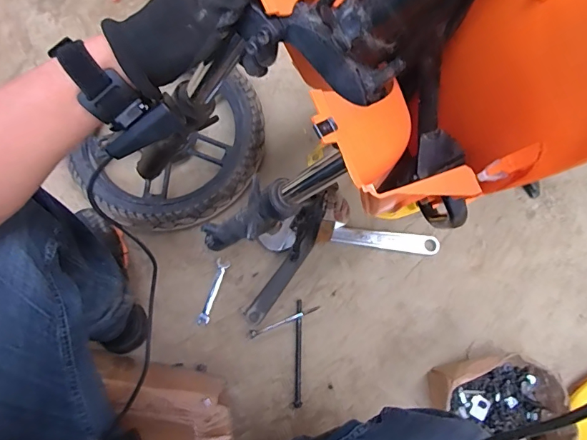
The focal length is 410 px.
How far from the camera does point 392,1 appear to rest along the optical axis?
0.270 metres

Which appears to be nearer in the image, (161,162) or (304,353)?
(161,162)

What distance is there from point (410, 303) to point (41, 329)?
0.619 metres

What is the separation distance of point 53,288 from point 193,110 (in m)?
0.221

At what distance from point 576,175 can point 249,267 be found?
0.702m

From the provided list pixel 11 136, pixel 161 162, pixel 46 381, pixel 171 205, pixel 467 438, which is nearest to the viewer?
pixel 11 136

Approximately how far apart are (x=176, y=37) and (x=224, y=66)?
0.078 metres

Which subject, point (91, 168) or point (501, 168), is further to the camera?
point (91, 168)

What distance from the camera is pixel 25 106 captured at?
28.5 cm

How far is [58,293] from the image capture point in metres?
0.397

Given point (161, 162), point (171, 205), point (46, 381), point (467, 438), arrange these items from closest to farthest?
point (467, 438) → point (46, 381) → point (161, 162) → point (171, 205)

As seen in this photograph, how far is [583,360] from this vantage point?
0.762 m

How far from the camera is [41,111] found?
11.33 inches

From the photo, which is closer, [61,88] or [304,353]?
[61,88]

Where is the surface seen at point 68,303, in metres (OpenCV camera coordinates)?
(-0.224, 0.084, 0.407)

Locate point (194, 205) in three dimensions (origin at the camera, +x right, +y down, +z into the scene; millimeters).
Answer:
(-182, -27, 746)

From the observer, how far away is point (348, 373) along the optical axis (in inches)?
29.70

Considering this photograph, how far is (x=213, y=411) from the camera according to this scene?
540 millimetres

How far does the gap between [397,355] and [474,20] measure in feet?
1.961

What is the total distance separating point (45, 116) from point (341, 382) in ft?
2.122

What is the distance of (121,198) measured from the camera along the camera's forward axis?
754 millimetres

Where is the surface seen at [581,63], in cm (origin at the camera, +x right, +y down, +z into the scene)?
(19.4, -10.6, 27.6)

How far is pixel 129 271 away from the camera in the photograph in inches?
31.18
